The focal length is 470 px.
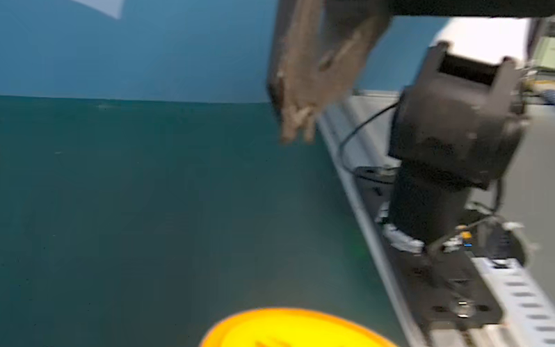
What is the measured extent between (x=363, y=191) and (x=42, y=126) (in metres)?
0.342

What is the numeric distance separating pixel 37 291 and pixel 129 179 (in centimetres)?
14.1

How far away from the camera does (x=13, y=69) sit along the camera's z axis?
556mm

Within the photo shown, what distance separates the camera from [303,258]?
380 mm

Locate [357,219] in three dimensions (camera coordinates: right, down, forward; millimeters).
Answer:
(73, 42, 434)

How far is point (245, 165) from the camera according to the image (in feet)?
1.580

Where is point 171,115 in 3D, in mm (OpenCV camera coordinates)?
(-125, -60, 547)

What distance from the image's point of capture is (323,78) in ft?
0.423

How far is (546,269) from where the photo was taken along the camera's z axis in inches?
16.19

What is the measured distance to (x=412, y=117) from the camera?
345 millimetres

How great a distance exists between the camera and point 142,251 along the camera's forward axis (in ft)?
1.190

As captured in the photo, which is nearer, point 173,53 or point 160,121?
point 160,121

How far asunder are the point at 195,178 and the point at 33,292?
0.177 meters

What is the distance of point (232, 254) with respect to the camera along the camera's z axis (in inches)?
14.67

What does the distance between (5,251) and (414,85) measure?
0.326m

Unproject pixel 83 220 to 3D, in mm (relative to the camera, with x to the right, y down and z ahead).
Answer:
(-161, 38, 382)

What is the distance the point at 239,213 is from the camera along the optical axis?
418 millimetres

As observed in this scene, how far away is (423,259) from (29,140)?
0.392 meters

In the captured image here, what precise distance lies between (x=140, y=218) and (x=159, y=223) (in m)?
0.017
